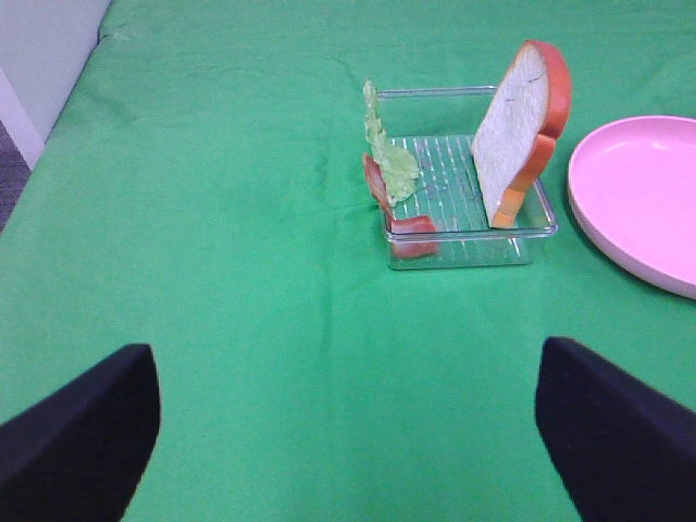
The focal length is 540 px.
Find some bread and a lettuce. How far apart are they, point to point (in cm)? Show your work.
Bread: pixel (513, 144), depth ≈ 43.6 cm
Lettuce: pixel (397, 163), depth ≈ 51.8 cm
Difference in the image plane ≈ 8.6 cm
Depth difference = 51.8 - 43.6 = 8.2 cm
Straight-line distance = √(difference in the image plane² + depth difference²) = √(8.6² + 8.2²) = 11.9 cm
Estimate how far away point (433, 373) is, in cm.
38.5
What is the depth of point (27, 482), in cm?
7.3
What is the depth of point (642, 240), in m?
0.458
